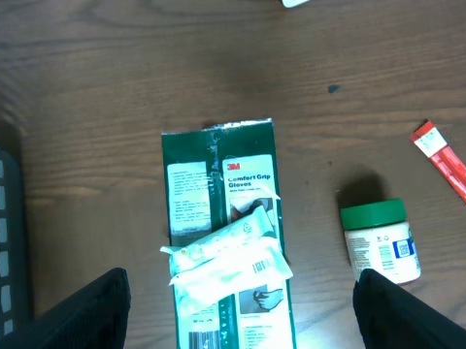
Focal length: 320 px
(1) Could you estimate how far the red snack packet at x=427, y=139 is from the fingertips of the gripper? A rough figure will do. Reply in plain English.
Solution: 0.38 m, roughly.
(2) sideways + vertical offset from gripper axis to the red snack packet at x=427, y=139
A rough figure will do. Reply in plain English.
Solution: Move 0.23 m right and 0.06 m down.
